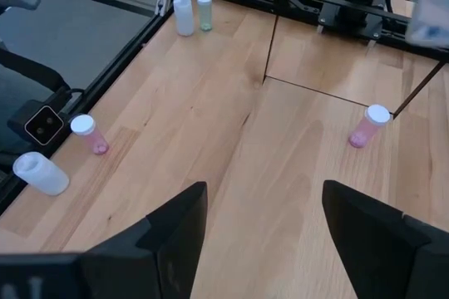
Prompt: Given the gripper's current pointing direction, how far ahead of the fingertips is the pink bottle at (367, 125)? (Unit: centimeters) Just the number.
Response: 21.5

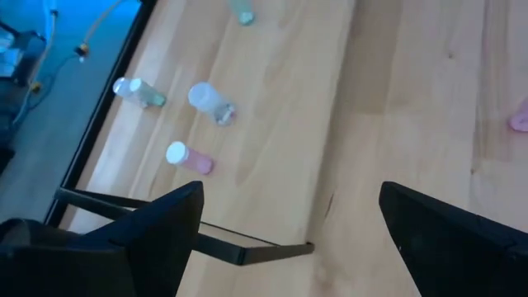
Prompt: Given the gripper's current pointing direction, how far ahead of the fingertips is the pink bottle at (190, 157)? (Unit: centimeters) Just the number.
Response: 19.2

